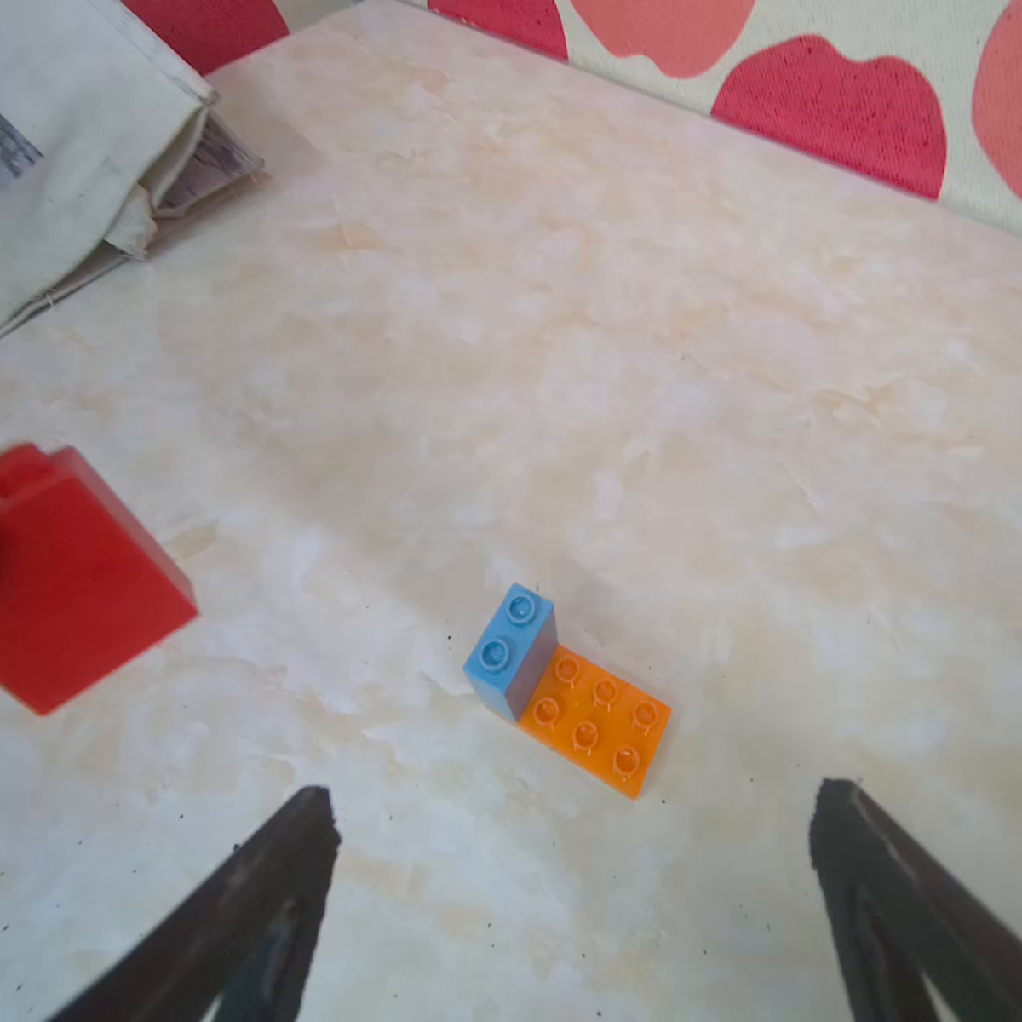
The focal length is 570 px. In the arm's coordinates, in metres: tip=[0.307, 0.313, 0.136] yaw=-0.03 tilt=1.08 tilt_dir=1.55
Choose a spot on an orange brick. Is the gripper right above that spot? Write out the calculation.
Orange brick: at (602, 721)
Spot straight below the gripper: (576, 875)
Offset right in the image: about 0.010 m
Offset up in the image: about 0.045 m
Image right, in the arm's axes = (cos(yaw), sin(yaw)) = (cos(-0.03), sin(-0.03)) = (1.000, -0.030)
Image up, in the arm's axes = (-sin(yaw), cos(yaw)) = (0.030, 1.000)
Move = offset right * image right + offset up * image up = 0.010 * (1.000, -0.030) + 0.045 * (0.030, 1.000) = (0.011, 0.045) m
Goal = tip + move = (0.307, 0.313) + (0.011, 0.045) = (0.318, 0.358) m
Distance to move = sqrt(0.011^2 + 0.045^2) = 0.046 m
Lined up (within 0.02 m)? 0.046 >= 0.02, so no
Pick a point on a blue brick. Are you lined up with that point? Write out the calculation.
Blue brick: at (517, 644)
Spot straight below the gripper: (576, 875)
Offset right in the image: about -0.020 m
Offset up in the image: about 0.057 m
Image right, in the arm's axes = (cos(yaw), sin(yaw)) = (cos(-0.03), sin(-0.03)) = (1.000, -0.030)
Image up, in the arm's axes = (-sin(yaw), cos(yaw)) = (0.030, 1.000)
Move = offset right * image right + offset up * image up = -0.020 * (1.000, -0.030) + 0.057 * (0.030, 1.000) = (-0.018, 0.058) m
Goal = tip + move = (0.307, 0.313) + (-0.018, 0.058) = (0.289, 0.371) m
Distance to move = sqrt((-0.018)^2 + 0.058^2) = 0.061 m
Lined up (within 0.02 m)? 0.061 >= 0.02, so no
